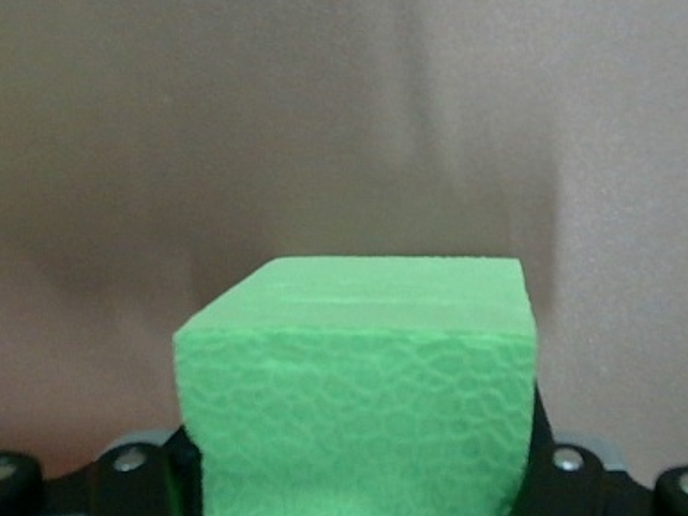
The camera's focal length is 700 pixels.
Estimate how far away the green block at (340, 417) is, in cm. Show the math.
Real size: about 5.6 cm
Opposite edges: (183, 417), (531, 417)
Apparent size = 531 - 183 = 348 px
Depth = focal length * real size / apparent size = 700 * 5.6 / 348 = 11.3 cm
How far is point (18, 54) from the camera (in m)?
0.164
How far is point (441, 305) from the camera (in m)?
0.122
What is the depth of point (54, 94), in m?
0.166
